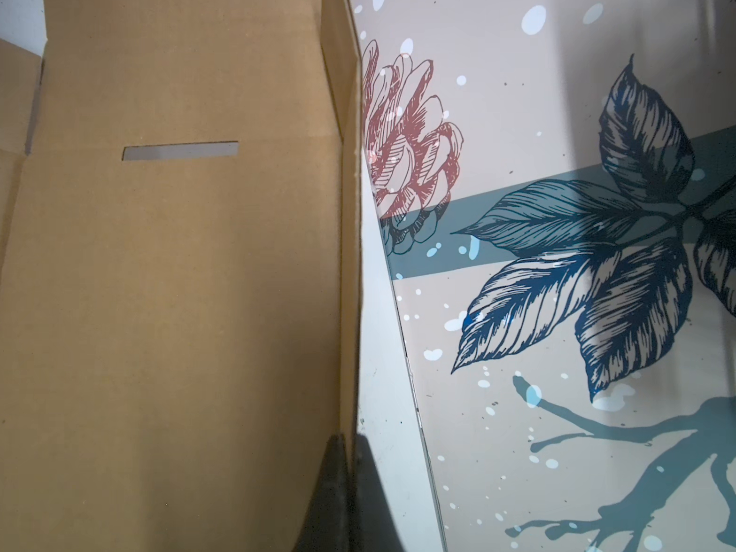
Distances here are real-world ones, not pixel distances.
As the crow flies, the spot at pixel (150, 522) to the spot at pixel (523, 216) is 40.9 cm.
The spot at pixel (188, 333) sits 12.7 cm from the camera.
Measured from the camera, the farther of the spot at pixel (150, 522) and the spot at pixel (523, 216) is the spot at pixel (523, 216).
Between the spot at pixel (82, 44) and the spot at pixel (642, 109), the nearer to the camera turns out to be the spot at pixel (82, 44).
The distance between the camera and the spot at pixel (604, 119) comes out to 33.1 cm.
